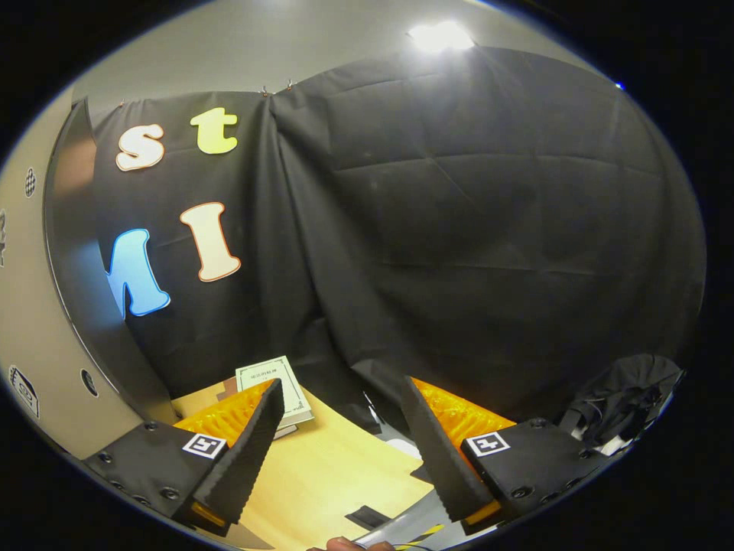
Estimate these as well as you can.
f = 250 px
what depth is the spot at pixel (306, 255) at
Roughly is fine.
Roughly 861 mm from the viewpoint.
Please compute the straight-line distance between the spot at pixel (306, 255) and the spot at pixel (395, 165). Roughly is fine.
Best guess: 470 mm.
I need to know which is nearer the camera, the spot at pixel (395, 165) or the spot at pixel (332, 348).
Pretty sure it's the spot at pixel (395, 165).
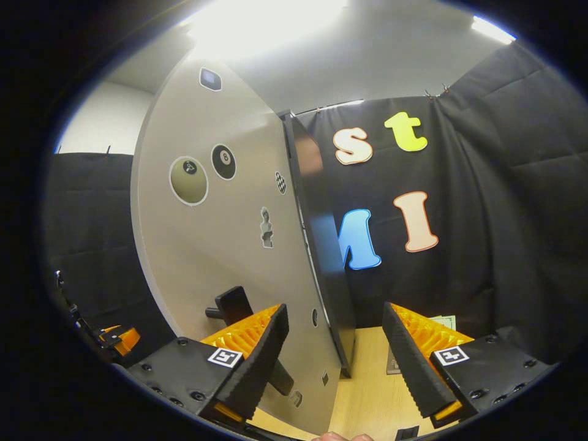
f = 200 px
what depth is the spot at pixel (419, 179) at
Roughly is fine.
Roughly 752 mm from the viewpoint.
Please compute the straight-line distance between the spot at pixel (348, 195) and the spot at pixel (459, 100). Roughly is fine.
Best guess: 851 mm.
I need to know which is nearer the camera, the spot at pixel (478, 116) or the spot at pixel (408, 96).
Pretty sure it's the spot at pixel (478, 116).
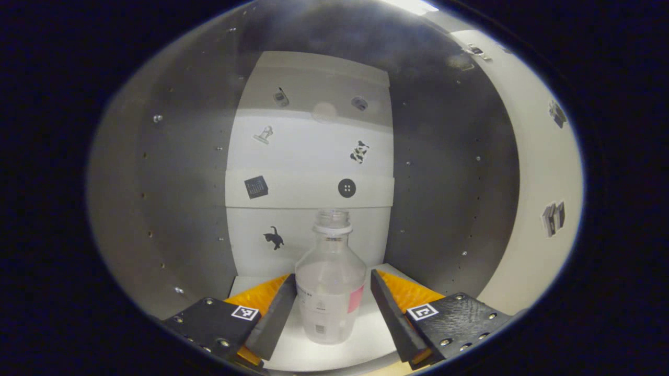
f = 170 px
what depth is the spot at pixel (352, 108) at
Roughly is fine.
Roughly 356 mm from the viewpoint.
Please compute the straight-line distance between the spot at pixel (393, 141) and the spot at pixel (356, 303). Roughly is fine.
Best guess: 399 mm.
I need to know which is nearer the camera, the spot at pixel (319, 232) or the spot at pixel (280, 194).
Pretty sure it's the spot at pixel (319, 232).
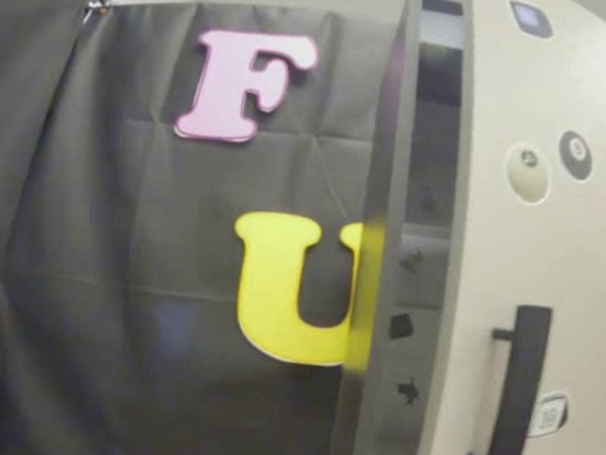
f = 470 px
what depth is the spot at pixel (53, 203) at
Roughly is fine.
Roughly 915 mm from the viewpoint.
Please compute the straight-line distance between the spot at pixel (311, 428) and the spot at pixel (293, 104). Roughly is fine.
Best guess: 806 mm.
I need to know which is nearer the camera, the spot at pixel (331, 4) or the spot at pixel (49, 278).
Pretty sure it's the spot at pixel (49, 278).
